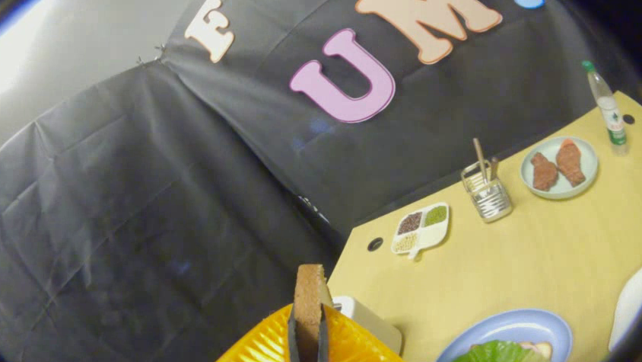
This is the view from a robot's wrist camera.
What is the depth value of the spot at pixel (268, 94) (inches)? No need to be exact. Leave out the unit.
37
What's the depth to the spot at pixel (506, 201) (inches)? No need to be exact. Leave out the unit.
17
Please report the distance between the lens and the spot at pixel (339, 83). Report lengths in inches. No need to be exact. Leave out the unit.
32
